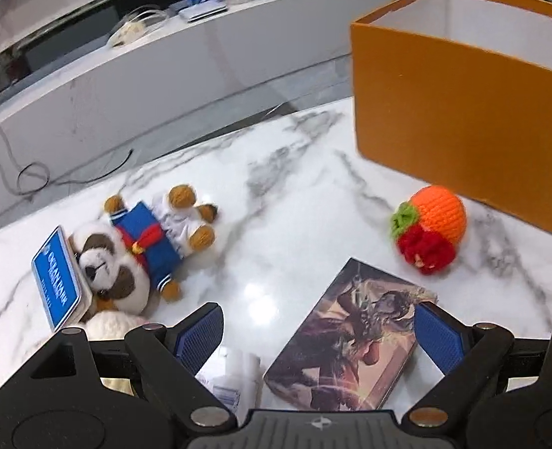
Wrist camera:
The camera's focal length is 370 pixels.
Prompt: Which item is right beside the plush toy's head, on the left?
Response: A blue and white Ocean Park item

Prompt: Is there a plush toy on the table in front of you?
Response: Yes, there is.

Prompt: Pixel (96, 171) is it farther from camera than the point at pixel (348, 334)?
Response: Yes

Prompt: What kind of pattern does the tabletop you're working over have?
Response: White marble with grey veins

